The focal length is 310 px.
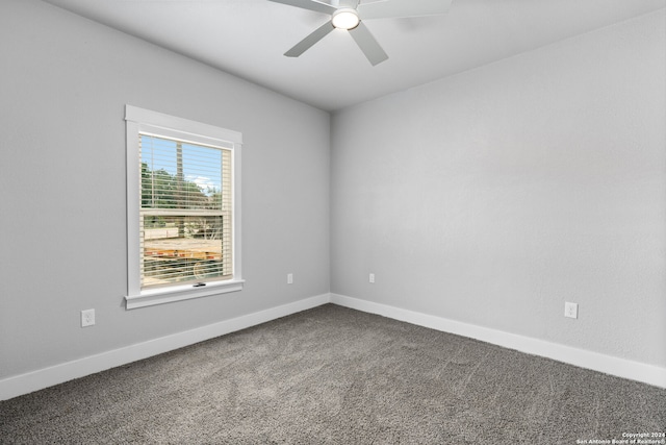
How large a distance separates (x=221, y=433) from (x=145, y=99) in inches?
100.0

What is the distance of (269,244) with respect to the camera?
362cm

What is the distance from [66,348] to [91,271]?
1.81 ft

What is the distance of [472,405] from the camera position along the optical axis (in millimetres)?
1969

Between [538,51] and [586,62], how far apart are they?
38 centimetres

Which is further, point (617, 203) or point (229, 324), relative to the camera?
point (229, 324)

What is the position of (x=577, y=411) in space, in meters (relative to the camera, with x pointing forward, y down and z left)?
(1.92, 1.15, -1.50)

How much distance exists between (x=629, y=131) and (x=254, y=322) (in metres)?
3.71

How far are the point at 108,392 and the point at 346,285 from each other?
2716mm

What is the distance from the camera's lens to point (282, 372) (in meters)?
2.39

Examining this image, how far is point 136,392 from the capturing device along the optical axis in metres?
2.10

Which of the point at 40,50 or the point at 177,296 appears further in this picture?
the point at 177,296

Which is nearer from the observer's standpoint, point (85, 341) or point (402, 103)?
point (85, 341)

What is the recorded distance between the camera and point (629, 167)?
2.33 m

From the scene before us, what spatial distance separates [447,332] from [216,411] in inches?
90.9

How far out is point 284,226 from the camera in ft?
12.4

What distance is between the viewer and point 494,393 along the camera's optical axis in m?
2.11

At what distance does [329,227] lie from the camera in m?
4.38

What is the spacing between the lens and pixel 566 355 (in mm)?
2561

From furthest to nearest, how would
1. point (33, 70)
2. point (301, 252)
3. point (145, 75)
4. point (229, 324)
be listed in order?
point (301, 252) > point (229, 324) > point (145, 75) > point (33, 70)

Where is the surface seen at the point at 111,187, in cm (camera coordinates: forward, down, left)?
(245, -28, 173)

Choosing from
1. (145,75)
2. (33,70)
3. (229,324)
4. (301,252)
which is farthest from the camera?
(301,252)

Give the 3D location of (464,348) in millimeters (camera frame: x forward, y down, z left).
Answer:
(2834, 1141, -1193)
